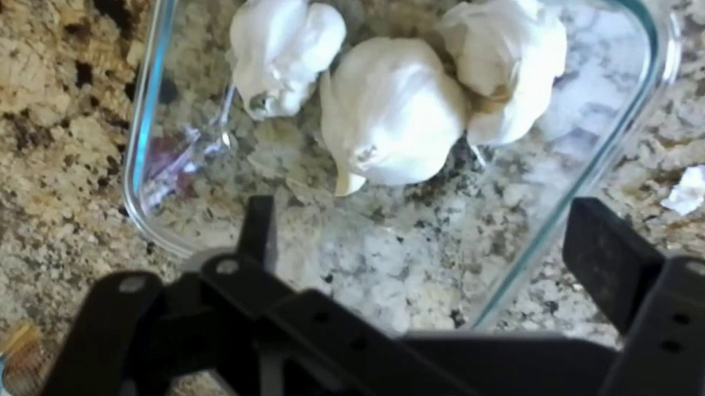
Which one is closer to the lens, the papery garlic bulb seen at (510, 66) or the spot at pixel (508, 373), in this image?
spot at pixel (508, 373)
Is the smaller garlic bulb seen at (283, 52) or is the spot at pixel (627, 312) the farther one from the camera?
smaller garlic bulb seen at (283, 52)
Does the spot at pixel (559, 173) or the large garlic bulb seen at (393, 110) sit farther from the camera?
spot at pixel (559, 173)
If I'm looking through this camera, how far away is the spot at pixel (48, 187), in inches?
12
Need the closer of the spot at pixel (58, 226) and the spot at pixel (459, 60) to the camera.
spot at pixel (459, 60)
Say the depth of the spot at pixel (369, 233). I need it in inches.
11
